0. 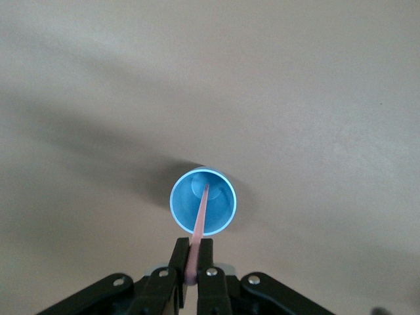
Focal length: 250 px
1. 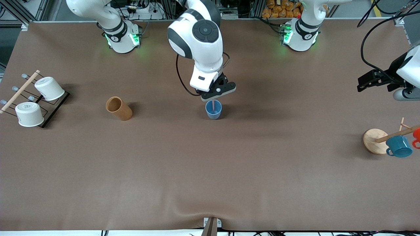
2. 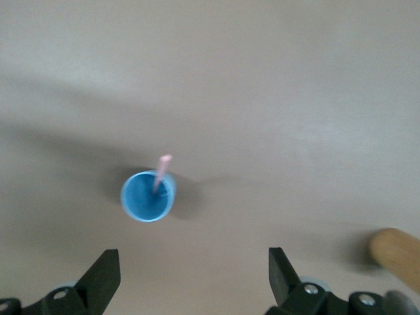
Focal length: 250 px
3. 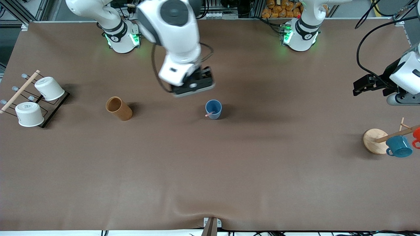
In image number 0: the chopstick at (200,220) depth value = 18.9 centimetres
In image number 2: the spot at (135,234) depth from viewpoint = 50.7 centimetres
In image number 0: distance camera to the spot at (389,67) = 37.1 centimetres
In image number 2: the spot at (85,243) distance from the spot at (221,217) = 28.0 centimetres
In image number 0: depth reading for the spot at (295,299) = 9.6 centimetres
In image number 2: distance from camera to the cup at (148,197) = 47.8 centimetres
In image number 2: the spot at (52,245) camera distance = 51.2 centimetres
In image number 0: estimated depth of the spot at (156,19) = 37.4 centimetres
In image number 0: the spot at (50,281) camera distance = 42.3 centimetres
